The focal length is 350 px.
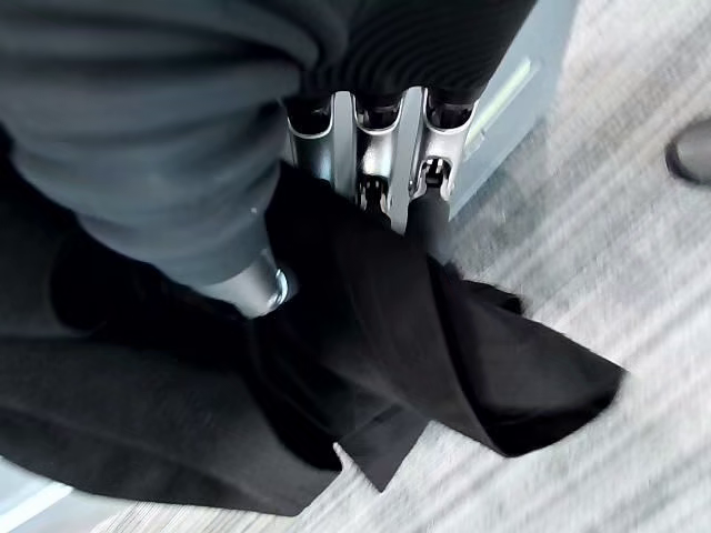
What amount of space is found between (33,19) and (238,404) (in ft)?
0.284

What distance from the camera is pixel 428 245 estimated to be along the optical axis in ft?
0.391

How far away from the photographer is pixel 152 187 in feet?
0.156

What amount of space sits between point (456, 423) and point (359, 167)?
0.280 ft

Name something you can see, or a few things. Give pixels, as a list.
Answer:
- black laundry [367, 366]

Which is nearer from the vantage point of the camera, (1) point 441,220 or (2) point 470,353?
(2) point 470,353

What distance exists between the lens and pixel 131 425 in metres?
0.093

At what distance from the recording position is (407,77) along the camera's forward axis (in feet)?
0.269

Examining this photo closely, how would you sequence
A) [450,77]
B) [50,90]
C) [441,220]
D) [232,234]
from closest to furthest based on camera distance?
1. [50,90]
2. [232,234]
3. [450,77]
4. [441,220]

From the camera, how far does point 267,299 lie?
0.092m

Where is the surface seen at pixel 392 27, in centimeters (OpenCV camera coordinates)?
(1.0, -4.5, 6.2)

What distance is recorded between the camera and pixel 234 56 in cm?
4.7

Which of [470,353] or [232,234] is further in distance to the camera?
[470,353]

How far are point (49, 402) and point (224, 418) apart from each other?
0.043 m

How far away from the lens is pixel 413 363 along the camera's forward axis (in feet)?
0.302

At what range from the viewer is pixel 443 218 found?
0.121 m

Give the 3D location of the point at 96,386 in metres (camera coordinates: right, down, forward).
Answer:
(-0.061, 0.027, 0.088)
